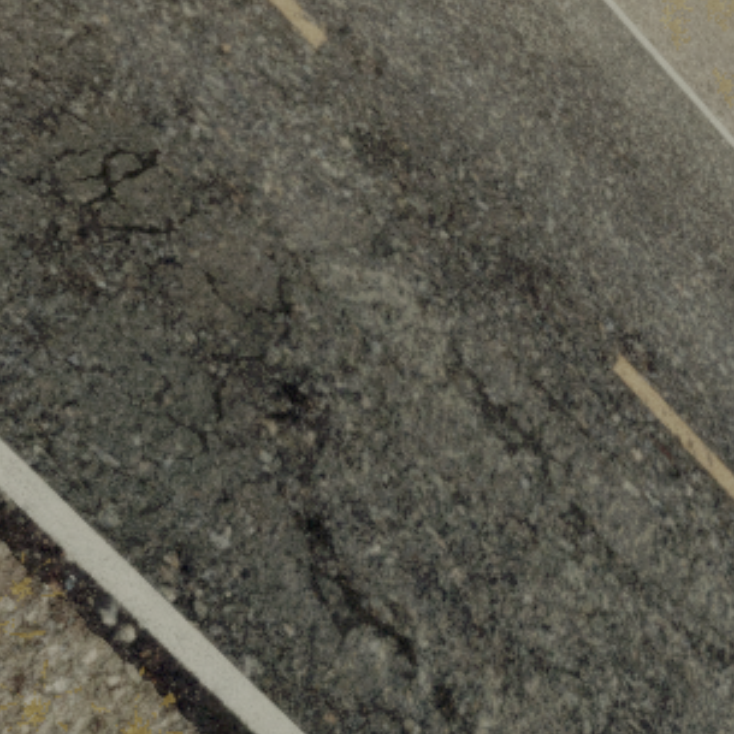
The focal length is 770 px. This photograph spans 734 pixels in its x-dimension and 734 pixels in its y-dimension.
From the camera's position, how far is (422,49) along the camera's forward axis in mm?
6116

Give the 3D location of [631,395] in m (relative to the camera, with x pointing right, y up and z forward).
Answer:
(2.10, -0.16, 6.47)

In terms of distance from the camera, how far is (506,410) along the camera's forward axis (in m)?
5.79

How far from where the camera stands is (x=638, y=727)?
5.87 m

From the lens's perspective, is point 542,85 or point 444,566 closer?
point 444,566

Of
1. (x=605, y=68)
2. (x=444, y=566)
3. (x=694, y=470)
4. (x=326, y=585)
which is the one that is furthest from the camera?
(x=605, y=68)

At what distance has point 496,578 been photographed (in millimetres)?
5498

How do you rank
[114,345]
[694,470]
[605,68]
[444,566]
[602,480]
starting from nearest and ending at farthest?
[114,345] → [444,566] → [602,480] → [694,470] → [605,68]

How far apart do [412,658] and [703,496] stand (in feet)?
9.71

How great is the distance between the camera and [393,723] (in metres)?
4.98

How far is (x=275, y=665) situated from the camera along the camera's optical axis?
4682mm

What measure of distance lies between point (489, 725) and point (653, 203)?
462cm

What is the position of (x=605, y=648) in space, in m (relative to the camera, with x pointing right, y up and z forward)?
(1.60, -1.85, 5.84)

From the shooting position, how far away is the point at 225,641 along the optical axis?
4.56 m

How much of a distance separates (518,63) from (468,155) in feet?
4.30

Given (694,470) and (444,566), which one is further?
(694,470)

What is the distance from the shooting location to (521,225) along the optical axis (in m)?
6.25

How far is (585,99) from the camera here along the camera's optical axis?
7113mm

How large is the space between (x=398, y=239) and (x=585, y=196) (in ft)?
7.00

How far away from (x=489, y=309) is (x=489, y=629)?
216cm

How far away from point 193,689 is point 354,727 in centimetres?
100

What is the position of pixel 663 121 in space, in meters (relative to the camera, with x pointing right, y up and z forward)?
(2.98, 2.53, 7.71)

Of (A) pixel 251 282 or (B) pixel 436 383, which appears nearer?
(A) pixel 251 282
